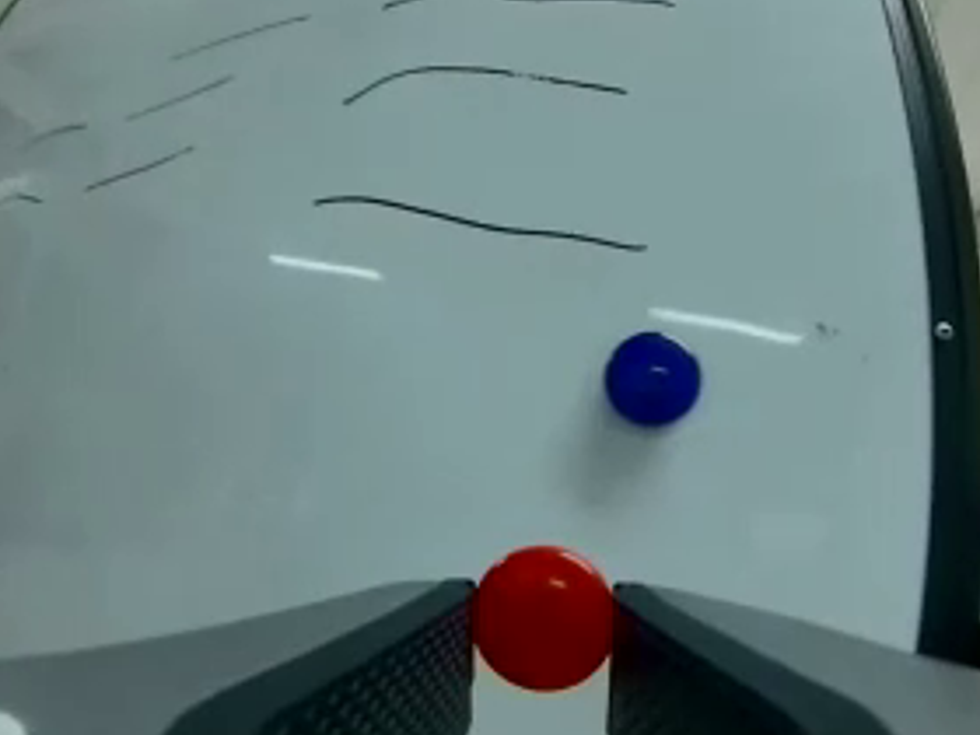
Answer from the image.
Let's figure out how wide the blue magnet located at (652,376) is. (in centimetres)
Around 2.8 centimetres across.
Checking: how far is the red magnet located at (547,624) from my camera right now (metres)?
Looks like 0.097 metres.
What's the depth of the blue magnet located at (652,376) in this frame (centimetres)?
Its depth is about 15.4 centimetres.
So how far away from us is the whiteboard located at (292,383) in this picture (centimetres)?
Maybe 18.4 centimetres.
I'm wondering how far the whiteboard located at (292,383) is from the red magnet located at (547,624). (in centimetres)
It's about 13.3 centimetres.
